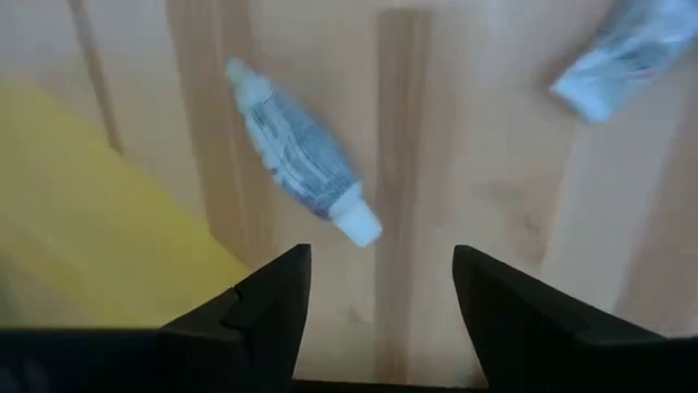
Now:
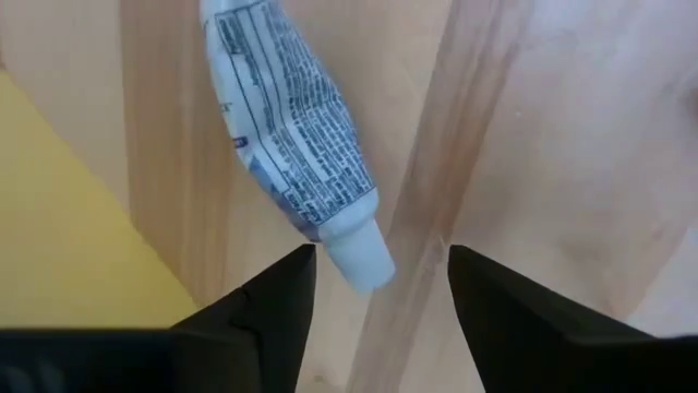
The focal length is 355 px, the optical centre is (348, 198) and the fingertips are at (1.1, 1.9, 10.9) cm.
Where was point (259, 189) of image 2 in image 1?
[288, 197]
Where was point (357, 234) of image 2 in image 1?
[352, 210]
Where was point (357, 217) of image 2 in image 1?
[351, 200]
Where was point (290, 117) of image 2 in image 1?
[299, 149]
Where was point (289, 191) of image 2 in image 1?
[307, 193]
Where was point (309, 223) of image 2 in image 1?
[321, 209]
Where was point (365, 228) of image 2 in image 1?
[357, 205]
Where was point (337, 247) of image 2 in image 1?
[341, 220]
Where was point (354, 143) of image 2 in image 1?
[341, 156]
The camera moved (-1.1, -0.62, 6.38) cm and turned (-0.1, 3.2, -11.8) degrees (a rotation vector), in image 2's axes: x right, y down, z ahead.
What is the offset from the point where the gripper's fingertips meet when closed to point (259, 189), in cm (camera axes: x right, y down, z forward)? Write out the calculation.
Same point in image 1: (288, 197)
Lens distortion: small
Without the rotation = (288, 197) rotated by (0.1, -3.2, 11.8) degrees = (269, 182)
Shift in x = 269 - 259 = 10 px
Pixels from centre = 269 - 348 = -79 px
Depth = (focal length * move right - pixels from centre * move ahead) / shift = (355 * (-1.1) - (-79) * 6.38) / 10 = (-390.5 - (-504.02)) / 10 = 113.52 / 10 = 11.4 cm
Right of the camera = (x - centre x) * depth / focal length = (259 - 348) * 11.4 / 355 = -2.9 cm
Down from the camera = (y - centre y) * depth / focal length = (189 - 198) * 11.4 / 355 = -0.3 cm
Offset = (right, down, depth) - fingertips = (-2.9, -0.3, 11.4) - (1.1, 1.9, 10.9) = (-4.0, -2.2, 0.5) cm
Between the fingers? no
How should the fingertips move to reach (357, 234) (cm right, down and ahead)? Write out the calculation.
Same point in image 1: (352, 210)
Lens distortion: small
Without the rotation = (352, 210) rotated by (0.1, -3.2, 11.8) degrees = (330, 208)
Shift in x = 330 - 357 = -27 px
Pixels from centre = 330 - 348 = -18 px
Depth = (focal length * move right - pixels from centre * move ahead) / shift = (355 * (-1.1) - (-18) * 6.38) / (-27) = (-390.5 - (-114.84)) / (-27) = -275.66 / (-27) = 10.2 cm
Right of the camera = (x - centre x) * depth / focal length = (357 - 348) * 10.2 / 355 = 0.3 cm
Down from the camera = (y - centre y) * depth / focal length = (234 - 198) * 10.2 / 355 = 1.0 cm
Offset = (right, down, depth) - fingertips = (0.3, 1.0, 10.2) - (1.1, 1.9, 10.9) = (-0.8, -0.9, -0.7) cm
Between the fingers? maybe
